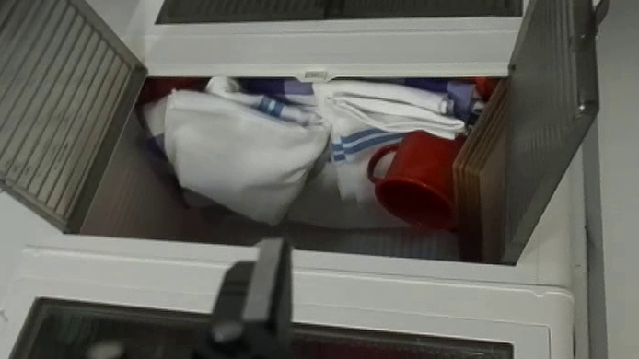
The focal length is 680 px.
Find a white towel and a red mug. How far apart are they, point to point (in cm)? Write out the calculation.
White towel: at (240, 155), depth ~ 71.8 cm
Red mug: at (412, 191), depth ~ 68.2 cm
Offset in the image plane ~ 18.4 cm
Depth offset = 71.8 - 68.2 = 3.6 cm
Total distance = sqrt(offset in the image plane**2 + depth offset**2) = sqrt(18.4**2 + 3.6**2) = 18.7 cm
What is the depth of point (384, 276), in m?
0.54
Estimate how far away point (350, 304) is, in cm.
53.1
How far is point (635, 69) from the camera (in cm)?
95.8
